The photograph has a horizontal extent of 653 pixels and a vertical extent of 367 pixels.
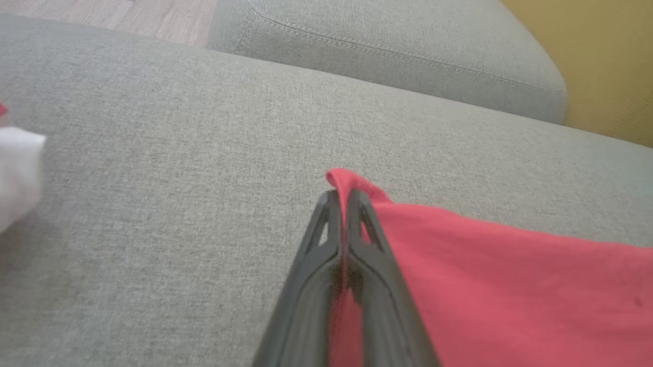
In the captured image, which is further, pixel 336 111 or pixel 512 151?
pixel 512 151

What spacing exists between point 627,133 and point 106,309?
0.71m

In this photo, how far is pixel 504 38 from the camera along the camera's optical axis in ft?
1.67

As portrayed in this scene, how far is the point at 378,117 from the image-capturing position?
25.1cm

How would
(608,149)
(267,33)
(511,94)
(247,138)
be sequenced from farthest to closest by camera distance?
(511,94), (267,33), (608,149), (247,138)

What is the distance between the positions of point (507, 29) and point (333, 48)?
339mm

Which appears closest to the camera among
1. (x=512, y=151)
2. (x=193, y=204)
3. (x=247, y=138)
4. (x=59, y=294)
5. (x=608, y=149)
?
(x=59, y=294)

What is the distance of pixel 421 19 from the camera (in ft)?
1.52

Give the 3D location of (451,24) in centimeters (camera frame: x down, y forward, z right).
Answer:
(-23.4, 48.0, 18.3)

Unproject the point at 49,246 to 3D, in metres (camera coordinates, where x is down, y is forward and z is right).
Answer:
(0.025, 0.135, -0.108)

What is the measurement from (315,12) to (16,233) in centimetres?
37.6

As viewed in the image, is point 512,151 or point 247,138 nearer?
point 247,138

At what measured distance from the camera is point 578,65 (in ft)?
1.86

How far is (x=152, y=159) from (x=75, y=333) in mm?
84

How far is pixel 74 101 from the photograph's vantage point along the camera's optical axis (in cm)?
18.8

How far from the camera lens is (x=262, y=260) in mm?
152

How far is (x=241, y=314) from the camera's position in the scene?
0.14 m

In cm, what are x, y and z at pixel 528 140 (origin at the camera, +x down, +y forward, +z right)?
(-3.7, 28.7, 17.7)

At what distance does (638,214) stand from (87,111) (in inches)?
15.08

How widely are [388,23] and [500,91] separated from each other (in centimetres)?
19.3

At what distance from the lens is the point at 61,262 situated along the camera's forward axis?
13.3cm

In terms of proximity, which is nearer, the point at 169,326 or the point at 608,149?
the point at 169,326

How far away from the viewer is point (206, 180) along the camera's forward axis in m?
0.17
